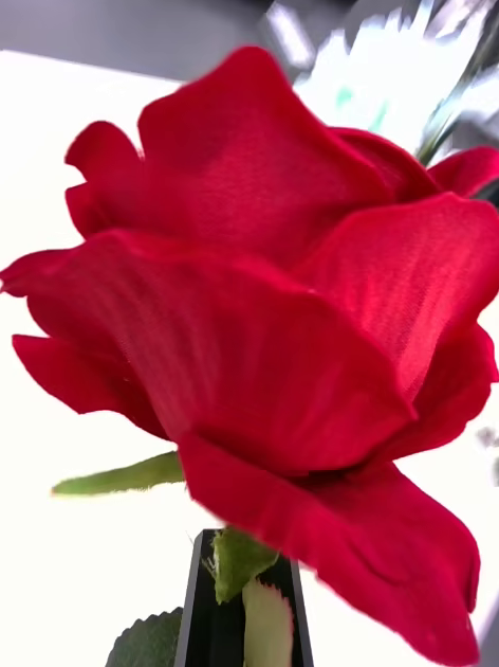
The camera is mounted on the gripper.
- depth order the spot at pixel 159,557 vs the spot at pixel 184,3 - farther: The spot at pixel 184,3.
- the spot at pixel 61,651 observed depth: 0.24 m.
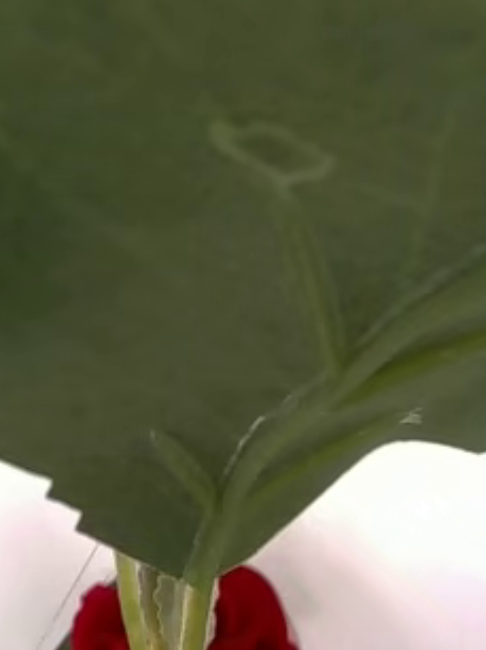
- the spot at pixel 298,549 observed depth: 0.30 m.
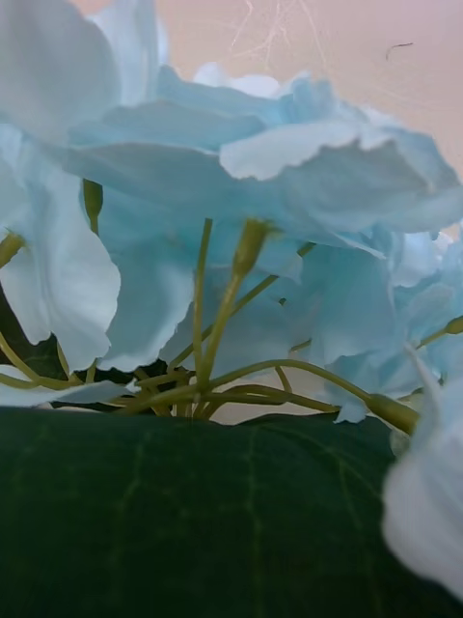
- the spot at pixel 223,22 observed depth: 0.13 m.
